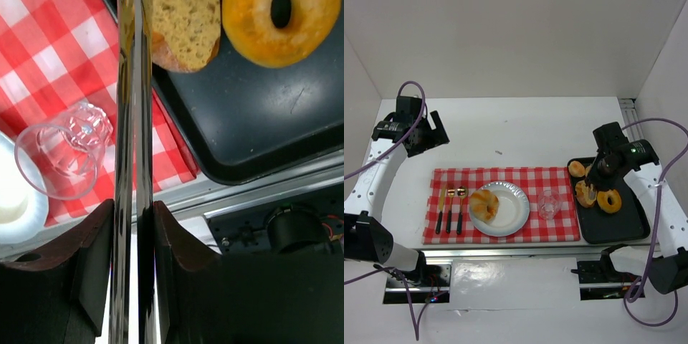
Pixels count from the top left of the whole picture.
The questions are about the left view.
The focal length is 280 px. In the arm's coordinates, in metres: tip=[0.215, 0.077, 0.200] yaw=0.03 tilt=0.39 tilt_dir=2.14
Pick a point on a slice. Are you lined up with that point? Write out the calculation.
Slice: at (185, 29)
Spot straight below the gripper: (133, 206)
Gap right in the picture ≈ 0.007 m
Gap up in the picture ≈ 0.073 m
Picture right, in the arm's axes = (cos(yaw), sin(yaw)) = (cos(0.03), sin(0.03)) = (1.000, 0.030)
Picture up, in the arm's axes = (-sin(yaw), cos(yaw)) = (-0.030, 1.000)
Move = gap right × picture right + gap up × picture up = 0.007 × (1.000, 0.030) + 0.073 × (-0.030, 1.000) = (0.005, 0.073) m
Target = tip + move = (0.215, 0.077) + (0.005, 0.073) = (0.220, 0.150) m
Length of the move = √(0.005² + 0.073²) = 0.073 m
Lined up (within 0.02 m)? 0.073 ≥ 0.02, so no
